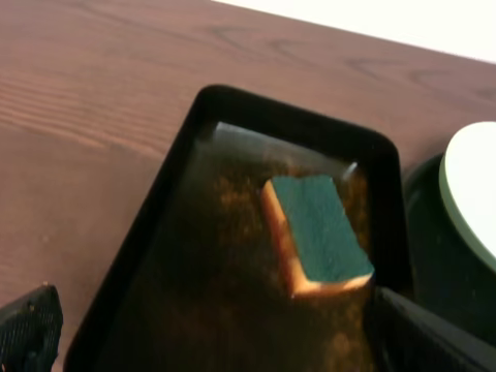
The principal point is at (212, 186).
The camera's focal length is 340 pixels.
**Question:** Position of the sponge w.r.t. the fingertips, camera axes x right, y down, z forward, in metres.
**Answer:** (0.077, 0.021, 0.130)

